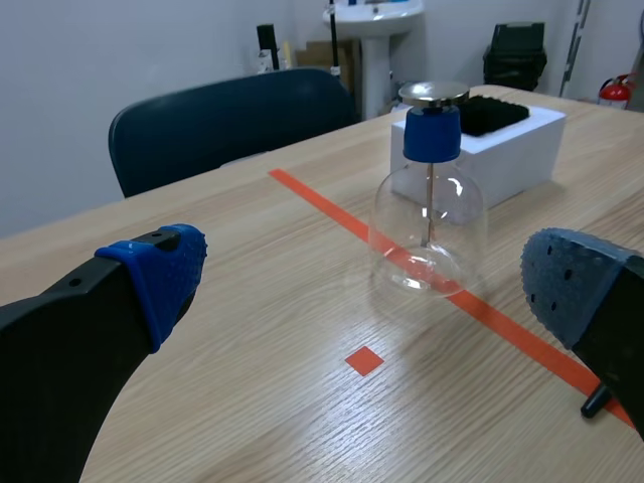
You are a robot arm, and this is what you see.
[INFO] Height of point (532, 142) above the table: 6 cm
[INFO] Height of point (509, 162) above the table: 5 cm
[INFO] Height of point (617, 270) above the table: 17 cm
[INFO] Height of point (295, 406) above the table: 0 cm
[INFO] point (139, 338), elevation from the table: 16 cm
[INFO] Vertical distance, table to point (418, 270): 3 cm
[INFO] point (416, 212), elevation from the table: 8 cm
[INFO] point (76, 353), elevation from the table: 17 cm
